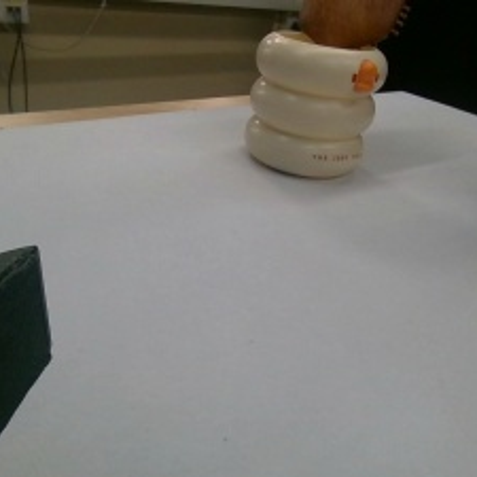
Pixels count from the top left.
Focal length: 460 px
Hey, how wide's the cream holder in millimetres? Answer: 97
